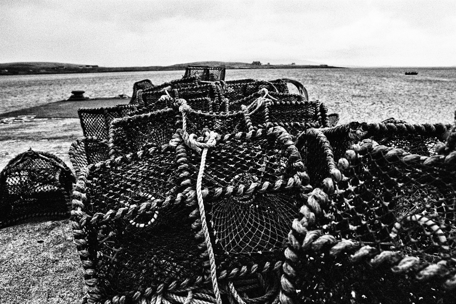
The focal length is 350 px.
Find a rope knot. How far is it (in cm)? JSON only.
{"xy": [197, 144], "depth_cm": 117.5}
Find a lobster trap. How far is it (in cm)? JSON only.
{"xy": [282, 111], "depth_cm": 185.2}
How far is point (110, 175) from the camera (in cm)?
121.6
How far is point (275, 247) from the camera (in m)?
1.17
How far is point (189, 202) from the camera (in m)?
1.07
